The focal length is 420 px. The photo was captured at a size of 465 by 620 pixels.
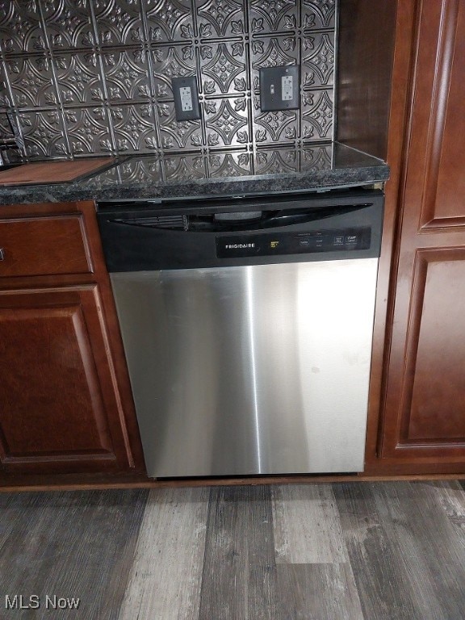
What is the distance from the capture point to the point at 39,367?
1.15 metres

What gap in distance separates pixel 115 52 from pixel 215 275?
3.02 feet

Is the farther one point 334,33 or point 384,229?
point 334,33

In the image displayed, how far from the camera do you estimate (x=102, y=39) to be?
1.39 metres

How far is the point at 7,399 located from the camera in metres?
1.20

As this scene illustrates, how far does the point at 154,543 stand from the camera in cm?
117

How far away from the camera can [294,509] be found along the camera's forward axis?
1.24m

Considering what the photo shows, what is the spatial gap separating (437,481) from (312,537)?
1.47 ft

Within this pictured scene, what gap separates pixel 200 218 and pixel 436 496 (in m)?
1.05

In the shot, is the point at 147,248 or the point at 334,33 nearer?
the point at 147,248

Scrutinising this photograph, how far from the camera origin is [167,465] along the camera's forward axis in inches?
50.4

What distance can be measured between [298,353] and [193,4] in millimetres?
1148

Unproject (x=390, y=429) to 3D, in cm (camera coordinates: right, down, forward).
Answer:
(45, 34, 121)

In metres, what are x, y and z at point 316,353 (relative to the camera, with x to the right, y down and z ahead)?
(0.22, 0.12, 1.12)

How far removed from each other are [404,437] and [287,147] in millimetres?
1020

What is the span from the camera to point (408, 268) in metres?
1.04

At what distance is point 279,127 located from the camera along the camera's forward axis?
1.47 meters

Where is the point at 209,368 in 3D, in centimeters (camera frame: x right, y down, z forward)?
(-6, 16, 114)

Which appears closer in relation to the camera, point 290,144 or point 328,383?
point 328,383

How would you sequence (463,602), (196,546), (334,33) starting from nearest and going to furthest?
1. (463,602)
2. (196,546)
3. (334,33)

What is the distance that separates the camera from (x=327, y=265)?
1.02 metres

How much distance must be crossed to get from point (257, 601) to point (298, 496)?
1.10ft

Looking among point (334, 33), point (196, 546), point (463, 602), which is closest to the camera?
point (463, 602)
